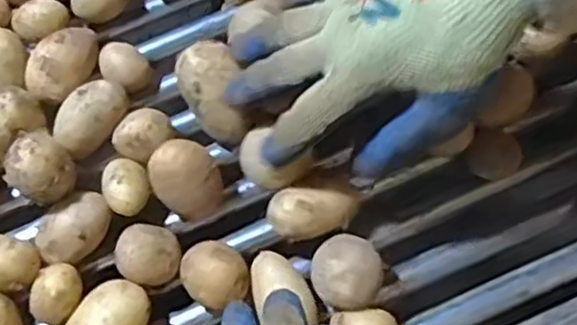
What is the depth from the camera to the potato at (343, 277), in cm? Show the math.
Edge pixels: (347, 234), (347, 311)
Actual size parallel to the image plane ≈ 4.8 cm
Apparent size = 311 − 234 = 77 px
Focal length ≈ 720 px
Distance from the camera = focal length × actual size / apparent size = 720 × 4.8 / 77 = 44.9 cm
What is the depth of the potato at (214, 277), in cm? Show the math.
Edge pixels: (214, 240), (214, 313)
Actual size parallel to the image plane ≈ 4.6 cm
Apparent size = 313 − 240 = 73 px
Distance from the camera = focal length × actual size / apparent size = 720 × 4.6 / 73 = 45.4 cm
